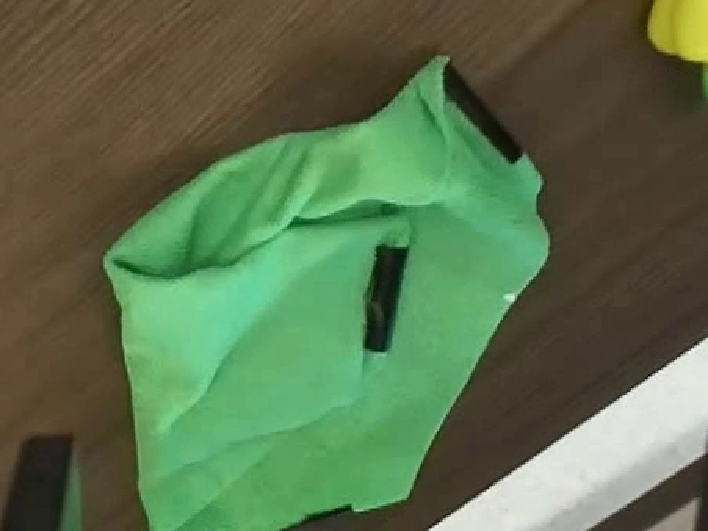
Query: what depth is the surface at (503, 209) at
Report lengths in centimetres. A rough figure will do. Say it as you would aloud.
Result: forty-seven centimetres
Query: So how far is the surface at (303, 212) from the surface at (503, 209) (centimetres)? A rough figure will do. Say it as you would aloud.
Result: eight centimetres
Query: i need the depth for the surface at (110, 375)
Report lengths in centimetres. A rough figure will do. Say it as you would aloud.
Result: fifty centimetres
